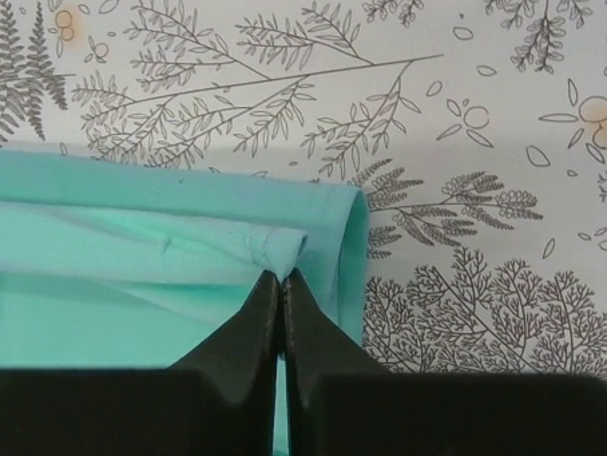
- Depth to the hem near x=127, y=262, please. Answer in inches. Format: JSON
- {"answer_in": 7.8}
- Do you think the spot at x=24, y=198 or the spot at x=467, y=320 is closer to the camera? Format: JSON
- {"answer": "spot at x=467, y=320"}
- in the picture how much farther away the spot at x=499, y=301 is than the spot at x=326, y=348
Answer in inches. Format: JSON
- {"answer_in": 3.9}
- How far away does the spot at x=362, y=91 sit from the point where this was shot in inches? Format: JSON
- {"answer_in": 7.6}
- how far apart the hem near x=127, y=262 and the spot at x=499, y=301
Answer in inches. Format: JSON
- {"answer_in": 5.4}
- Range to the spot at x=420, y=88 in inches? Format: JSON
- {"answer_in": 7.3}
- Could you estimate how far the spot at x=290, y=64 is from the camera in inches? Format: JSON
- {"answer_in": 7.8}
